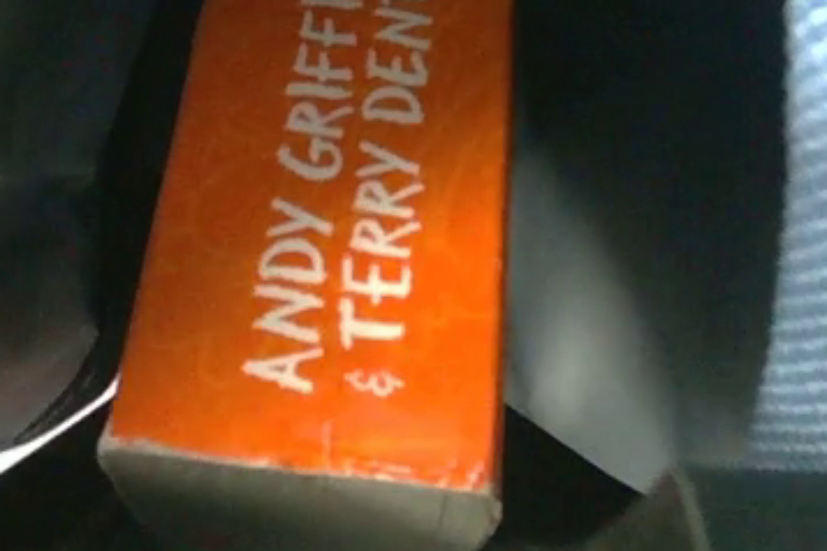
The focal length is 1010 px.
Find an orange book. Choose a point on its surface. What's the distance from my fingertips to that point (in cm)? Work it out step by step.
Where the fingertips would meet: at (306, 336), depth ≈ 14.9 cm
Orange book: at (299, 452), depth ≈ 6.1 cm
Ahead = object depth - fingertip depth = 6.1 - 14.9 = -8.8 cm
Right of the fingertips ≈ 0.1 cm
Down from the fingertips ≈ -0.4 cm
Straight-line distance = √(ahead² + right² + down²) = √((-8.8)² + 0.1² + (-0.4)²) = 8.8 cm
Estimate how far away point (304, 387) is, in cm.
6.3
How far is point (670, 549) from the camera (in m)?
0.040
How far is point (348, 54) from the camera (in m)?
0.073
